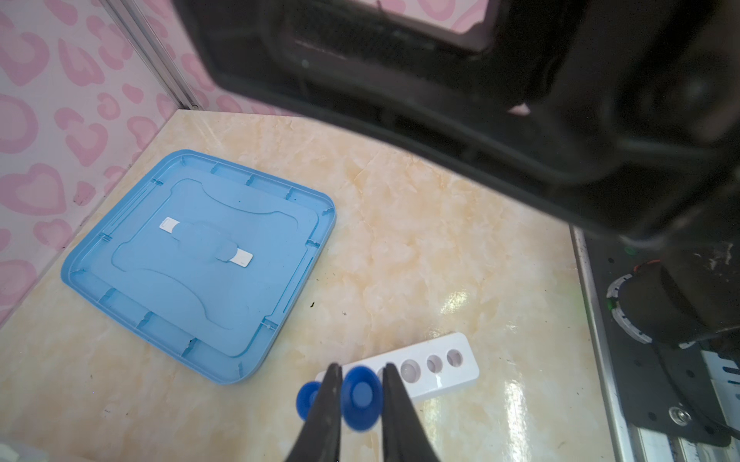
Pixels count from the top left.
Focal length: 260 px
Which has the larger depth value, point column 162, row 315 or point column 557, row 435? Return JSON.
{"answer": "point column 162, row 315"}
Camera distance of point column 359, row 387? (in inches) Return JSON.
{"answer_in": 3.3}
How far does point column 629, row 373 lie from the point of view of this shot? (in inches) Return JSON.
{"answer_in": 9.5}
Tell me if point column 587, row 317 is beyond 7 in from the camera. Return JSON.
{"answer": true}
